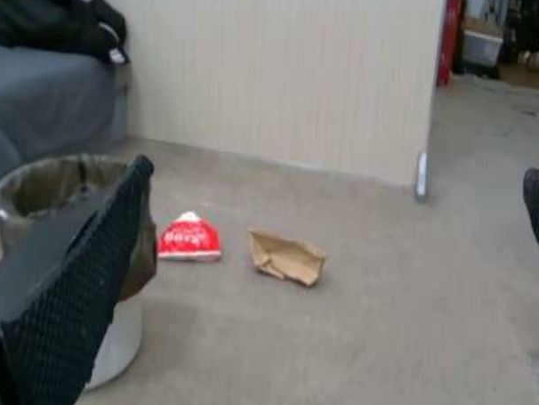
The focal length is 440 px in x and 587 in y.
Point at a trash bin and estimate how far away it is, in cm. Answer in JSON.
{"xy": [36, 190], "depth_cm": 79.5}
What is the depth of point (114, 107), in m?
1.634
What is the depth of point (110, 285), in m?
0.095
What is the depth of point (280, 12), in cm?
160.7
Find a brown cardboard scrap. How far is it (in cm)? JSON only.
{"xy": [285, 258], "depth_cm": 108.1}
